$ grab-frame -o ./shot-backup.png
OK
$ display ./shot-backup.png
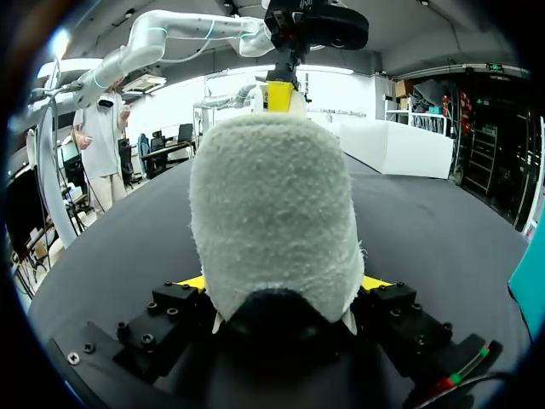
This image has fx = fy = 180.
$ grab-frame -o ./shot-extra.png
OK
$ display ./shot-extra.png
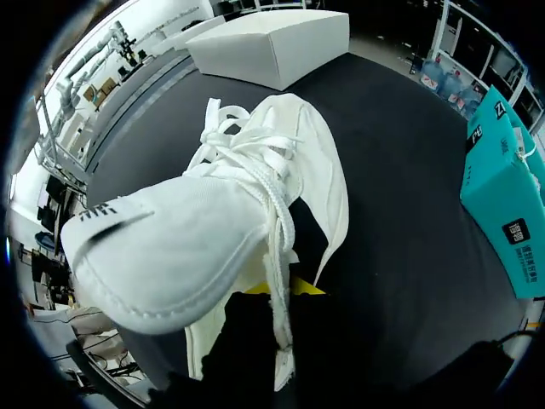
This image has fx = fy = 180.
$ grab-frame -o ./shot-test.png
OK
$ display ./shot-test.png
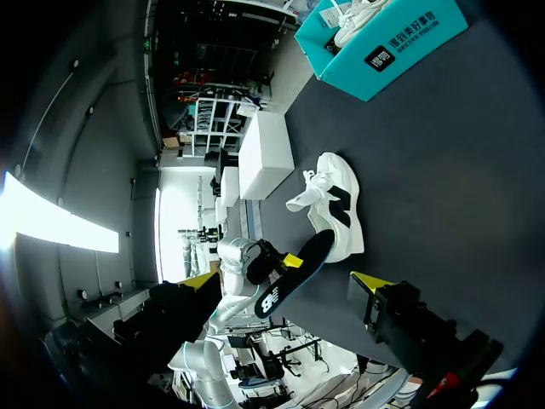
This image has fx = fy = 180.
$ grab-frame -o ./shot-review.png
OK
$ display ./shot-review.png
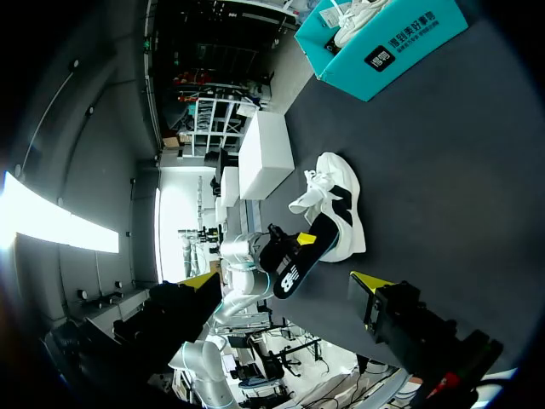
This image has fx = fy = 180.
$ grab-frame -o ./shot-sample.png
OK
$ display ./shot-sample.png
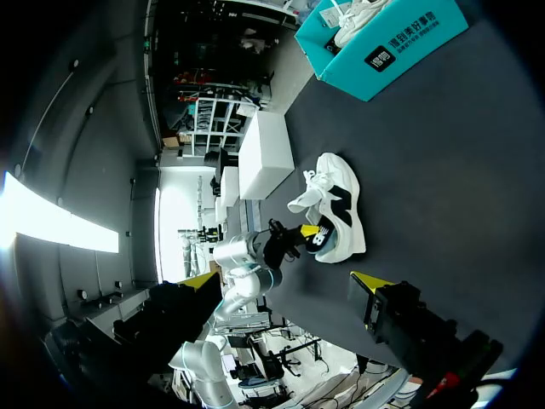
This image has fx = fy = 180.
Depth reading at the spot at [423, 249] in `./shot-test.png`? 26 centimeters
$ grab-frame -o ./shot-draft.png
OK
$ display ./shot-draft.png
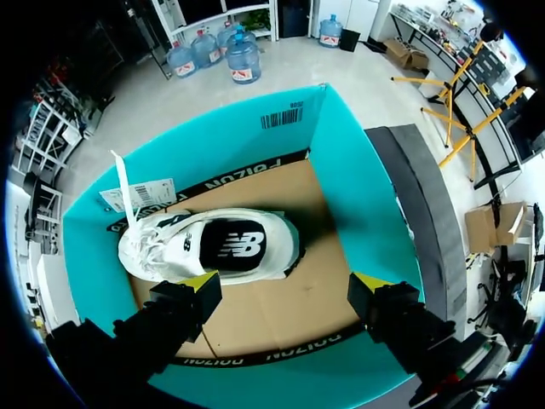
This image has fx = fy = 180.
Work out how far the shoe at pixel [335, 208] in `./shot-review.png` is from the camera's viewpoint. 40 centimeters
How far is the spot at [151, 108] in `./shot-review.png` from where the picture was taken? 278 centimeters
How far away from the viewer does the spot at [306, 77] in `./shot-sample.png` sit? 188 centimeters
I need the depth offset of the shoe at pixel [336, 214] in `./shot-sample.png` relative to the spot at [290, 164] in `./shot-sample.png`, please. -31 centimeters
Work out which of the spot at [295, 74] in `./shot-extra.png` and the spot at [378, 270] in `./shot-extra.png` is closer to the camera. The spot at [378, 270] in `./shot-extra.png`
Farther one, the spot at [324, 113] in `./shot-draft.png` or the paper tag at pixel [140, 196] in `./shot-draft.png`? The paper tag at pixel [140, 196] in `./shot-draft.png`
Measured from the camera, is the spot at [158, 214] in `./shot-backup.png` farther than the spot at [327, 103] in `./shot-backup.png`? Nope
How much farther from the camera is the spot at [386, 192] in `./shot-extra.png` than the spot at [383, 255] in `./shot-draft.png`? 8 centimeters
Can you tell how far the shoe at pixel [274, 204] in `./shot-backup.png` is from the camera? 6 centimeters
